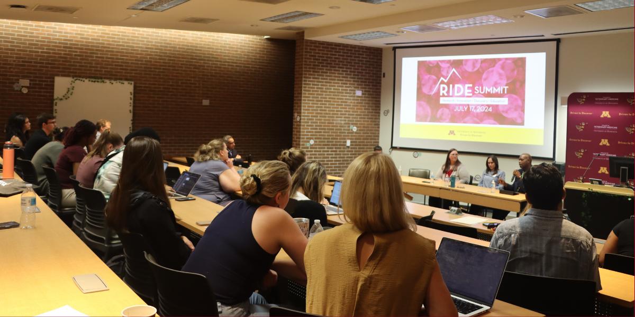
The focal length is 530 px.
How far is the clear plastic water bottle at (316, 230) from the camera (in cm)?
342.4
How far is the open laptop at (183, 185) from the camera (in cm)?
520.7
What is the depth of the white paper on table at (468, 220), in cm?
488.7
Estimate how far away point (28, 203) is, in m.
3.309
